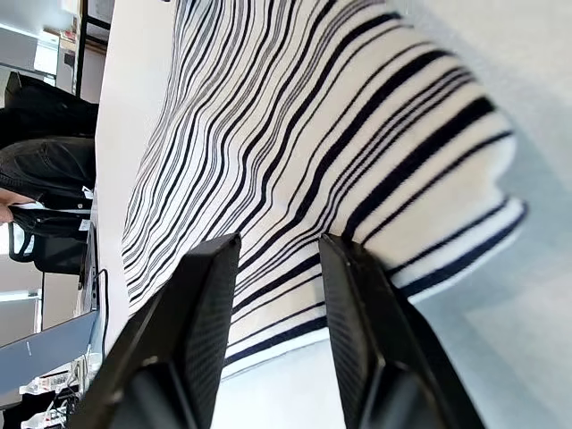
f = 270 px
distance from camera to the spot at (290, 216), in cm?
About 11.3 cm

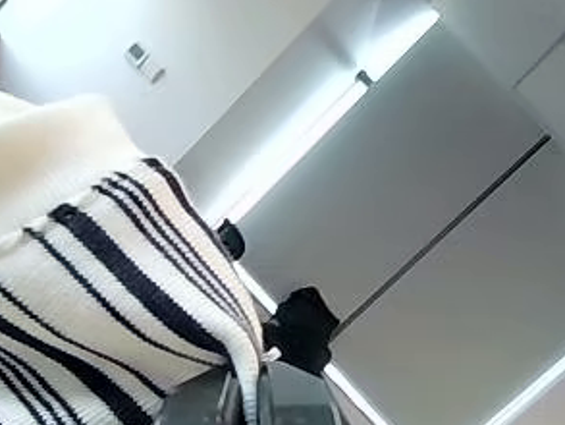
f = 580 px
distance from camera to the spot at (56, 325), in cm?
About 8.5 cm

